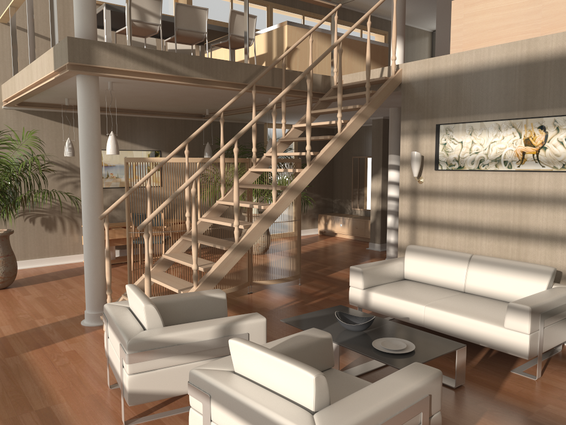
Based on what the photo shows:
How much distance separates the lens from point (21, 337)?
4484 millimetres

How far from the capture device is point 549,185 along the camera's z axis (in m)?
4.37

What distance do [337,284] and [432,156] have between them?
212 centimetres

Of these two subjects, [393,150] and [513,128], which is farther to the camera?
[393,150]

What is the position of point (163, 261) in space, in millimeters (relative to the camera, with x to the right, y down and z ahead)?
(-1202, 492, 4926)

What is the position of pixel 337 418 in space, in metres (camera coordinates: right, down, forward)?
(0.21, 0.81, 1.93)

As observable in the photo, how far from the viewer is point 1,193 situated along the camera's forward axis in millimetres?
6141

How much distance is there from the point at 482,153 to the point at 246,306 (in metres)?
2.94

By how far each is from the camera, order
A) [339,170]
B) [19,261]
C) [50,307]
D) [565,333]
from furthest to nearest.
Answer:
1. [339,170]
2. [19,261]
3. [50,307]
4. [565,333]

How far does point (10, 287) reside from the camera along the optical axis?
6286mm

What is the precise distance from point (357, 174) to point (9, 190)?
6794mm

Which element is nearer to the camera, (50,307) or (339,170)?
(50,307)

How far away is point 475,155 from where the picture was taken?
4.89 m

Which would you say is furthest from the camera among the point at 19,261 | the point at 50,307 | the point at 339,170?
the point at 339,170

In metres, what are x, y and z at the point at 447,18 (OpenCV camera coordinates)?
(3.05, -3.59, 9.09)

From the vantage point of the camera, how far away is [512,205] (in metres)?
4.64

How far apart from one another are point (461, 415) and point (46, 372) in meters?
3.00

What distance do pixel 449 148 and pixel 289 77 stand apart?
207cm

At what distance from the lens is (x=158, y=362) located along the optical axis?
288cm

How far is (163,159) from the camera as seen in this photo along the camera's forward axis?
509cm

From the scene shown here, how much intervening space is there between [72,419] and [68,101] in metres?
4.99

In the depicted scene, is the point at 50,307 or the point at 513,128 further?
the point at 50,307

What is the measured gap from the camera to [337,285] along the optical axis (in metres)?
6.40
